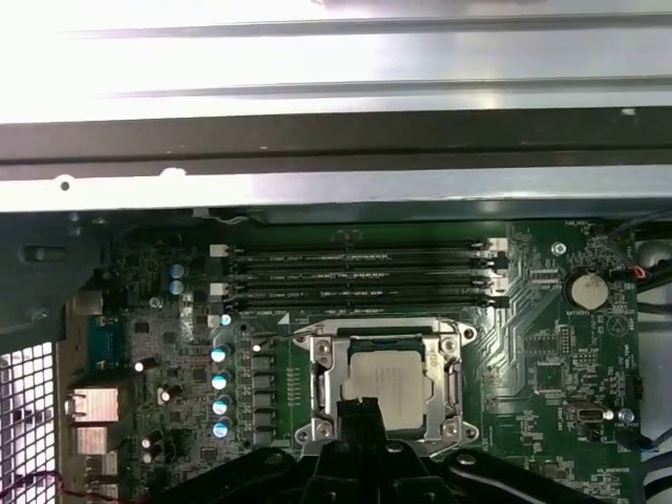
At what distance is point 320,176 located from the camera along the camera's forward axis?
8.5 cm

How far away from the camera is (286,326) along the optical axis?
234mm

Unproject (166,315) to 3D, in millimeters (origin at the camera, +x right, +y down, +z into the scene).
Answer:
(-95, 34, 235)

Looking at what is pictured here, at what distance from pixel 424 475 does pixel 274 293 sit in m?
0.15

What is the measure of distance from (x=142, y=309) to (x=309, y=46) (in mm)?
188

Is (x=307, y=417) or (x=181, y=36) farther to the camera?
(x=181, y=36)

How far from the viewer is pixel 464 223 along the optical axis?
23.2cm

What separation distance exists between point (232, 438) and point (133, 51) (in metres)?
0.24

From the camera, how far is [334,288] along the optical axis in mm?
233

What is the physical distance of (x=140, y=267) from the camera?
0.23 meters

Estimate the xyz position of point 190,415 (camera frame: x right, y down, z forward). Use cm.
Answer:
(-8.1, 9.0, 23.4)

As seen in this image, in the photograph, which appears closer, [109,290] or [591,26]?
[109,290]

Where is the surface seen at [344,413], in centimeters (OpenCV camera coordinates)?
(0.4, 5.4, 14.3)

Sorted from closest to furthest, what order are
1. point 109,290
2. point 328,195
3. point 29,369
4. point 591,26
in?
point 328,195
point 29,369
point 109,290
point 591,26

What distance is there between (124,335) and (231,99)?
0.16 metres

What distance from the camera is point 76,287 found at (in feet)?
0.60

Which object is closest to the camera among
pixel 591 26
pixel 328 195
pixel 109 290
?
pixel 328 195

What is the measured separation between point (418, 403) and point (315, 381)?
5.7 cm

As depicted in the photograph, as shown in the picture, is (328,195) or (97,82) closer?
(328,195)

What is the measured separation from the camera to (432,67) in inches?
10.17

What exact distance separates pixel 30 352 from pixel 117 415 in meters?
0.05

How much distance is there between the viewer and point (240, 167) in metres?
0.09

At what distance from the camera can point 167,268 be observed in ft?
0.77
